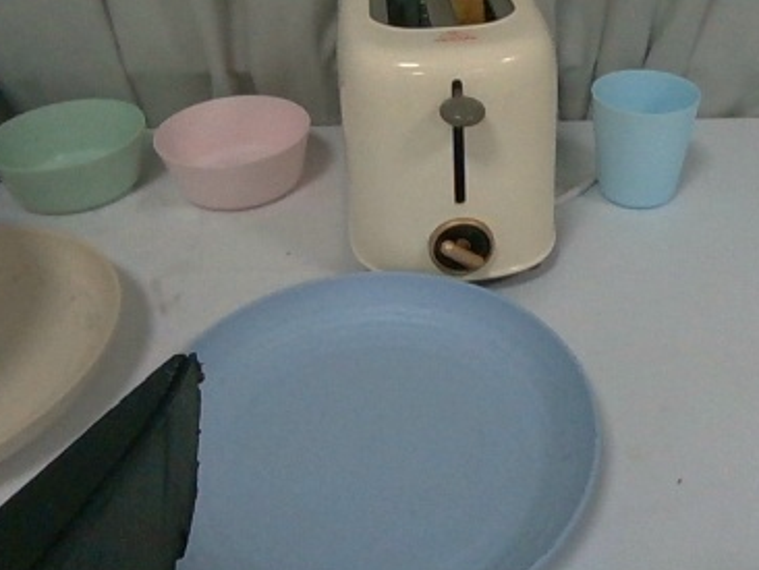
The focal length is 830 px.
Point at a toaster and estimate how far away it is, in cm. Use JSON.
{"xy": [446, 102], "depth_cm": 44.5}
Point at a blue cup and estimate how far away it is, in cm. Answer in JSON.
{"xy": [635, 141], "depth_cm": 57.4}
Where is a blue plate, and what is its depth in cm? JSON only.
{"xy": [401, 438], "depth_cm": 41.8}
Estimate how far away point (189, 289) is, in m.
0.54
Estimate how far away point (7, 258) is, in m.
0.54
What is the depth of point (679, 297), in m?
0.52
